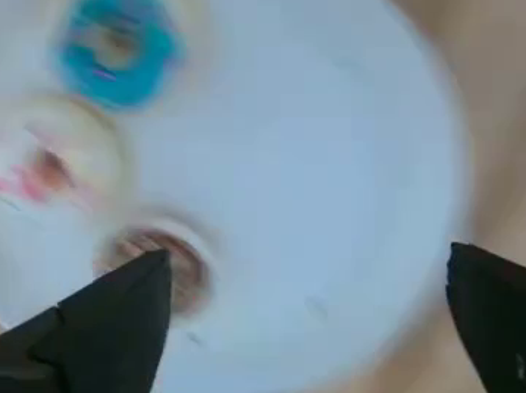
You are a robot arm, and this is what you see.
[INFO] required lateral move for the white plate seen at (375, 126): right
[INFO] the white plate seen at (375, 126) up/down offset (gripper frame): 1.4 centimeters up
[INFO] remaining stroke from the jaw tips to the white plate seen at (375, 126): 6.8 centimeters
